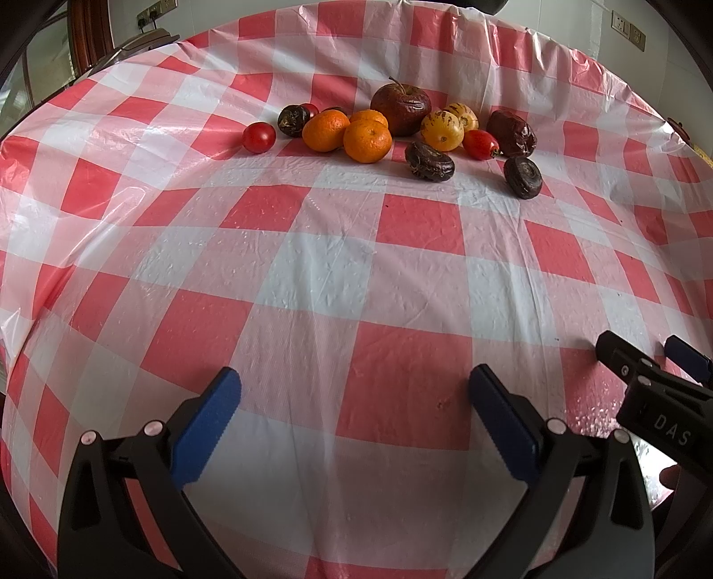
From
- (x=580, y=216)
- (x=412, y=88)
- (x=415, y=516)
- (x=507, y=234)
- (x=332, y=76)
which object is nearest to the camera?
(x=415, y=516)

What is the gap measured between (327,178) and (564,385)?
0.221 metres

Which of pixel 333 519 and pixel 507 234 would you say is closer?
pixel 333 519

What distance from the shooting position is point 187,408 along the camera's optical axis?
7.3 cm

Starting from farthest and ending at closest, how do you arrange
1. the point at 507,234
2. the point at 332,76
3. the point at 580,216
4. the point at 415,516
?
the point at 332,76 > the point at 580,216 > the point at 507,234 > the point at 415,516

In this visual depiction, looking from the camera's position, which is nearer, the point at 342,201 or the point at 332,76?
the point at 342,201

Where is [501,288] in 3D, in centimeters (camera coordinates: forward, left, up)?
(14.4, -8.5, 0.3)

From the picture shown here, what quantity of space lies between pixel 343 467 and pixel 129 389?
0.400ft

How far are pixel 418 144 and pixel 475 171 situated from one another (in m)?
0.071

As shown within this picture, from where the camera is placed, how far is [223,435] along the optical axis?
0.099 metres

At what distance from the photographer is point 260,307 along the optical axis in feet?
0.453

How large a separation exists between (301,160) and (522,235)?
20.2cm

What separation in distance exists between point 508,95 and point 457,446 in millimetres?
364

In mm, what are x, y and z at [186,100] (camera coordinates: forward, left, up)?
(208, 191, 218)

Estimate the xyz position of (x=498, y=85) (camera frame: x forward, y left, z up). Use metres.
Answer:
(0.224, -0.172, 0.249)

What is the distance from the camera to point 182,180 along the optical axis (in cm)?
22.9

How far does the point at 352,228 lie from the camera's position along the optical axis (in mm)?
173

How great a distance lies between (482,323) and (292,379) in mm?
98

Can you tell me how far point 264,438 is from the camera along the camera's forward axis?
3.92 inches

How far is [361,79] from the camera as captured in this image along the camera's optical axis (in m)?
0.260

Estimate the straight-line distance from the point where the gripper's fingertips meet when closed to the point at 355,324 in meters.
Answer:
0.020

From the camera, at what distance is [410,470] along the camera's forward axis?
92 millimetres

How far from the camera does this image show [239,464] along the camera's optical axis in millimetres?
92

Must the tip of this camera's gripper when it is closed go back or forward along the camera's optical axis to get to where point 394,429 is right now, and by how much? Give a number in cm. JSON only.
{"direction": "back", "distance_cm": 2.8}

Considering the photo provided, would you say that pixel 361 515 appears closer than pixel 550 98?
Yes

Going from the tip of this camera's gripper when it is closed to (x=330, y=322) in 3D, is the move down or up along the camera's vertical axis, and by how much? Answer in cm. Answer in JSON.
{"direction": "up", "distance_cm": 2.1}

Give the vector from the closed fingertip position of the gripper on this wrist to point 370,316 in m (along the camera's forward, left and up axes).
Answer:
(0.004, -0.008, 0.024)
